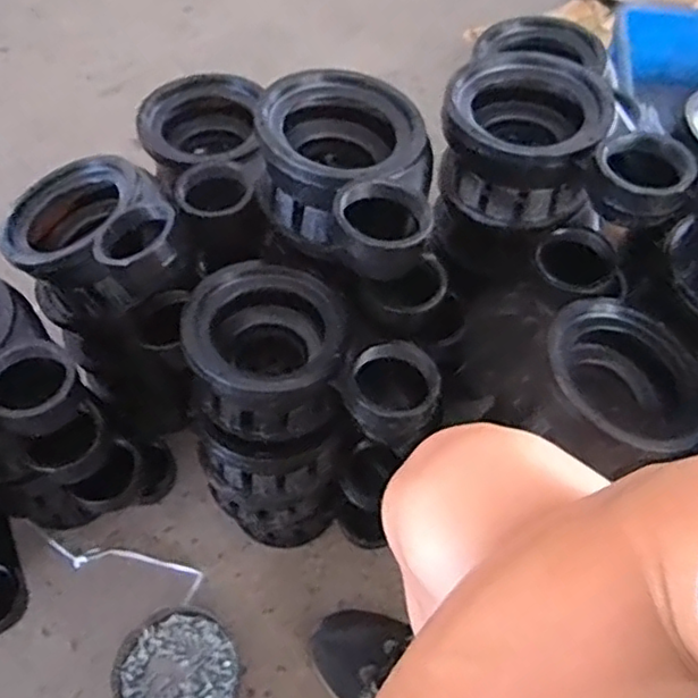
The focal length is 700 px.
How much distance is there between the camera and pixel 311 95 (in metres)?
0.615

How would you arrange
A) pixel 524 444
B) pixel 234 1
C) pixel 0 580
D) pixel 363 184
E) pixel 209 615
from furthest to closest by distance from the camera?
pixel 234 1 → pixel 209 615 → pixel 0 580 → pixel 363 184 → pixel 524 444

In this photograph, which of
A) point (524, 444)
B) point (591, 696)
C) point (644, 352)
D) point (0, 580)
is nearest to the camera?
point (591, 696)

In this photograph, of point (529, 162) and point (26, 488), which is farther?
point (26, 488)

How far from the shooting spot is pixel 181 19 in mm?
1360

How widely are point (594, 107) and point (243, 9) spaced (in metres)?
0.974

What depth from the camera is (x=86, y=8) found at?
4.500 ft

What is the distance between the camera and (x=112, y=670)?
29.93 inches

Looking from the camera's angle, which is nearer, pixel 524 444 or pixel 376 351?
pixel 524 444

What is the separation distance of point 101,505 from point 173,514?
17.7 cm

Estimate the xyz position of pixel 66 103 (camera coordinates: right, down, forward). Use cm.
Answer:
(-51.4, -44.6, 126.9)

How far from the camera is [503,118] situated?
0.676 metres

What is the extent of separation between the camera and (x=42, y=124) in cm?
124.1

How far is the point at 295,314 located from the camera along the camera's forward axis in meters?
0.654

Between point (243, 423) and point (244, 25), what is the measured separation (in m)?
1.018

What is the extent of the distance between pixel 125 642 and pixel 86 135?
88.8 centimetres

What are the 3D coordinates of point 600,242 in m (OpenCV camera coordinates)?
(0.229, -0.097, 0.642)

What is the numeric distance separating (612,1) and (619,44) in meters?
0.308

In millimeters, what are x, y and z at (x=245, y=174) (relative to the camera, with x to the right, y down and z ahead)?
(-100, -169, 679)

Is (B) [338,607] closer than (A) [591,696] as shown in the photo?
No

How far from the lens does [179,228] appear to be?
2.268 ft

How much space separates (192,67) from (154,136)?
2.252 feet

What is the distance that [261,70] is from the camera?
1.318 metres
